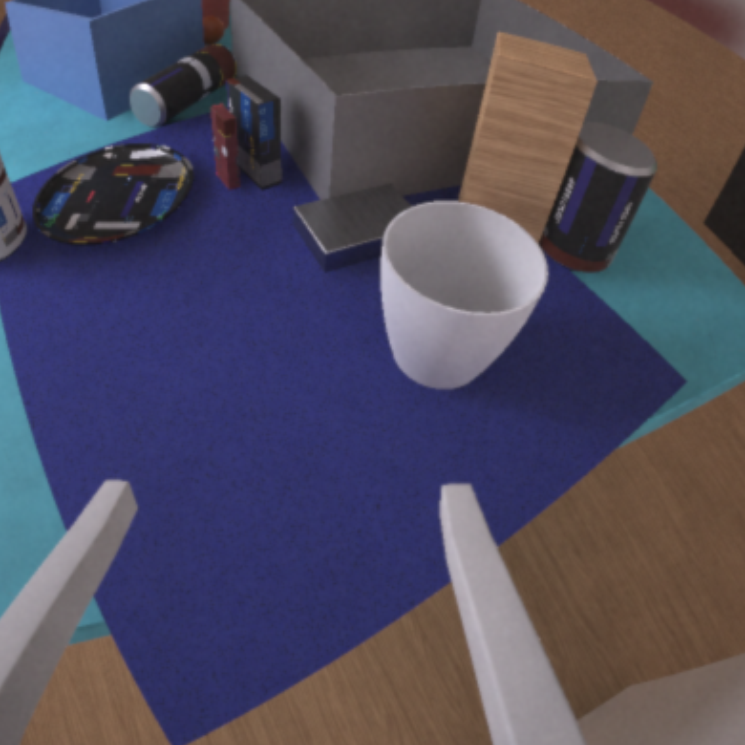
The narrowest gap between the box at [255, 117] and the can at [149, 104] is 100 millimetres.
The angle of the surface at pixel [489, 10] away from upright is 1°.
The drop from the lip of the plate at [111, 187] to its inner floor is 10 millimetres.
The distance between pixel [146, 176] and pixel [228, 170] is 88 millimetres.
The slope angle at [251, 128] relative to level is 90°.
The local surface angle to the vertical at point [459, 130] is 0°.
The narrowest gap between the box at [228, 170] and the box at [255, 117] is 11 millimetres.
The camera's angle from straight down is 36°.
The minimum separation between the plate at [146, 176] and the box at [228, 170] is 22 millimetres.
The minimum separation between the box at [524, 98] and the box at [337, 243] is 31 millimetres.
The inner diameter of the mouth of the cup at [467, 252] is 93 millimetres.
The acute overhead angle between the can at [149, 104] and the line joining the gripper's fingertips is 64°.
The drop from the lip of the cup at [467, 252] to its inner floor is 87 millimetres.
